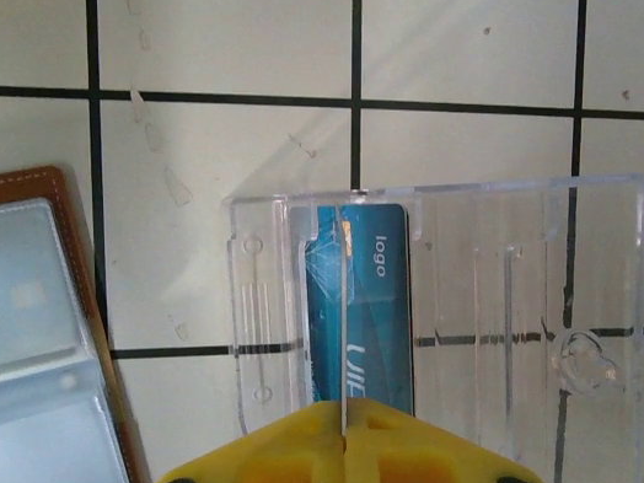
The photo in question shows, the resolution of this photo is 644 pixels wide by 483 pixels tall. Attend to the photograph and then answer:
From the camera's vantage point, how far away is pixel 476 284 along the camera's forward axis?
21.0 cm

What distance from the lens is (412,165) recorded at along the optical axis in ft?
0.661

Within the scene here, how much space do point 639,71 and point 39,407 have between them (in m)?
0.284

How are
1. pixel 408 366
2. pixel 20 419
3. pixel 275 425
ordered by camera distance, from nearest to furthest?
1. pixel 275 425
2. pixel 408 366
3. pixel 20 419

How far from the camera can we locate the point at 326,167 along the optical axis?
0.196 metres

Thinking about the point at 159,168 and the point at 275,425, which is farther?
the point at 159,168

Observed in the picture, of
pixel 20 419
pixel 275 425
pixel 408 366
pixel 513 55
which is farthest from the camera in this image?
pixel 513 55

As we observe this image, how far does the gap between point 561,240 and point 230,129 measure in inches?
5.93

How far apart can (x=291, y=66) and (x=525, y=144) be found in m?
0.105

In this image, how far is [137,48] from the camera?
182 millimetres

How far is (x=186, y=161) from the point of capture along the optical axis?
0.188 meters

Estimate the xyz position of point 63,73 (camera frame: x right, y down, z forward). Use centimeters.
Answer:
(-9.5, -6.2, 18.0)

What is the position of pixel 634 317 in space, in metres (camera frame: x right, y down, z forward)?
(0.147, 0.036, 0.223)

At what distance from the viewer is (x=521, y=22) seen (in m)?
0.203

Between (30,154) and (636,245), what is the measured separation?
25.8 cm

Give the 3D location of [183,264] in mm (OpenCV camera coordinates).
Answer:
(-54, 9, 191)

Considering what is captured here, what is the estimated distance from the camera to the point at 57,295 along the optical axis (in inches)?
7.00

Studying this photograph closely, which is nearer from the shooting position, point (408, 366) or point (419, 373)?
point (408, 366)

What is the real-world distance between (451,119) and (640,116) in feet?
0.297

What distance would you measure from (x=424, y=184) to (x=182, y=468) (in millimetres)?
160

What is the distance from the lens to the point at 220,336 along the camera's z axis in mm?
196

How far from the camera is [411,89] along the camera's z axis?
0.199m

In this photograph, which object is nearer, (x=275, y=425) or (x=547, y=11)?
(x=275, y=425)
